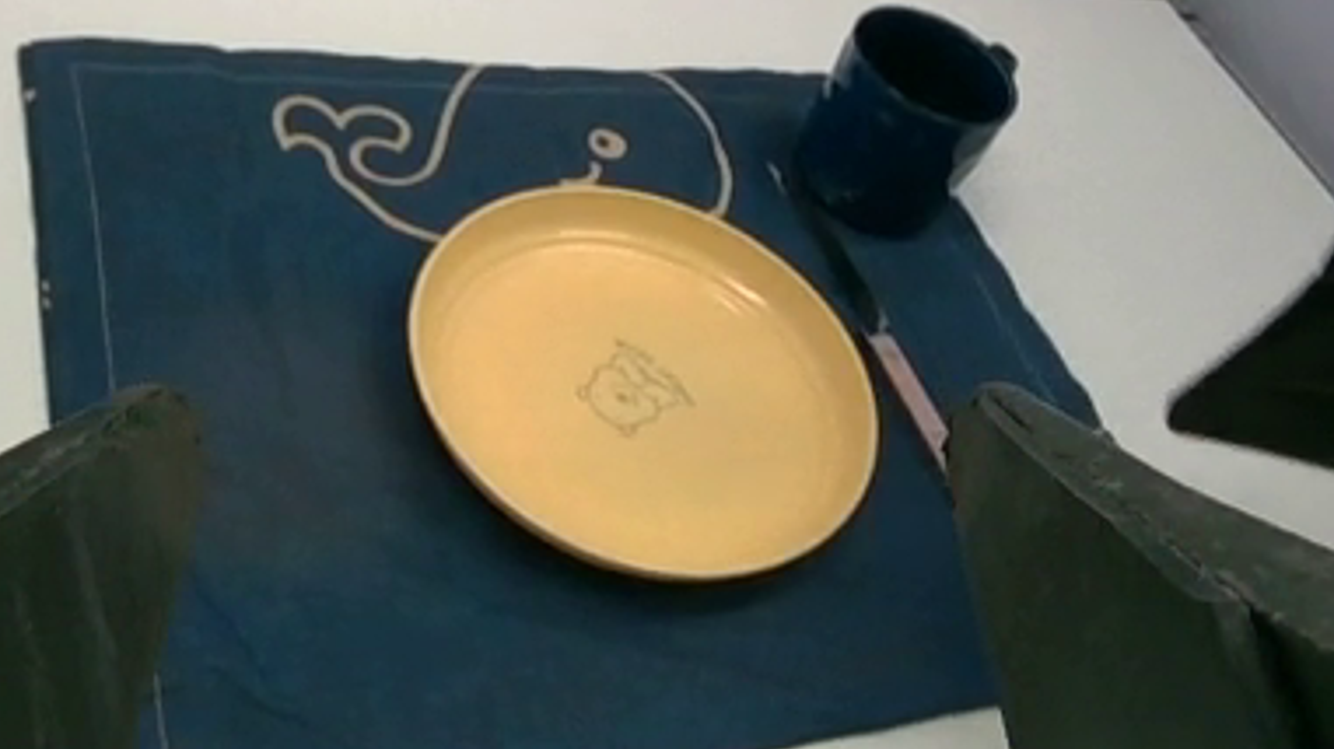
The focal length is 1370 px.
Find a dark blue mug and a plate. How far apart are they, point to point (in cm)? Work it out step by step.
Dark blue mug: at (915, 103), depth ~ 70.6 cm
Plate: at (635, 376), depth ~ 57.5 cm
Offset across the image ~ 19.4 cm
Depth offset = 70.6 - 57.5 = 13.1 cm
Straight-line distance = sqrt(offset across the image**2 + depth offset**2) = sqrt(19.4**2 + 13.1**2) = 23.4 cm
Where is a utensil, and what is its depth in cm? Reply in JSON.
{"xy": [852, 285], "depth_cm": 66.3}
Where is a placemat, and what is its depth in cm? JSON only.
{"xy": [386, 663], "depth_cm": 45.4}
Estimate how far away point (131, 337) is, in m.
0.511
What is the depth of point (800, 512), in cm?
54.3
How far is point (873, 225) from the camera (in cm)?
69.3
